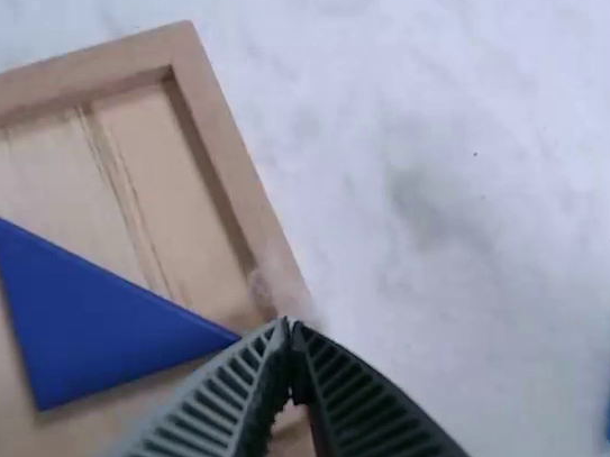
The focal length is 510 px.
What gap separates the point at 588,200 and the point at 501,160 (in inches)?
1.20

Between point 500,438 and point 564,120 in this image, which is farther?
point 564,120

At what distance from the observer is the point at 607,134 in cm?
16.1

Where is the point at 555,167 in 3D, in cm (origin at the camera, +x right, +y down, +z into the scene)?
(7.8, -1.9, 15.7)

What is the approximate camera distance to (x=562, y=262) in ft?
0.497

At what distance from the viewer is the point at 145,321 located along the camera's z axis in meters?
0.129

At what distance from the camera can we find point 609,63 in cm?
16.6

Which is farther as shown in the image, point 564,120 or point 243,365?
point 564,120

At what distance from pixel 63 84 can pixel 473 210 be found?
0.390 ft

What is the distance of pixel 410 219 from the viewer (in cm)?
14.7

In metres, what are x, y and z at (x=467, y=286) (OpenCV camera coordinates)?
(0.047, 0.017, 0.146)

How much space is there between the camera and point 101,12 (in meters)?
0.145

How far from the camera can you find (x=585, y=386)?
0.478ft

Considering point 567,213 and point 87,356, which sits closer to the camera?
point 87,356

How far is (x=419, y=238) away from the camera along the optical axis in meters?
0.146

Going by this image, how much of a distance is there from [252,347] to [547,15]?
143 millimetres

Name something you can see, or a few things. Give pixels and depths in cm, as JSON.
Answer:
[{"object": "dark blue triangle", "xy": [84, 323], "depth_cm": 12.7}, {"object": "tray", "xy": [224, 165], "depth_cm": 14.0}]

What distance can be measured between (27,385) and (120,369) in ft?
0.073
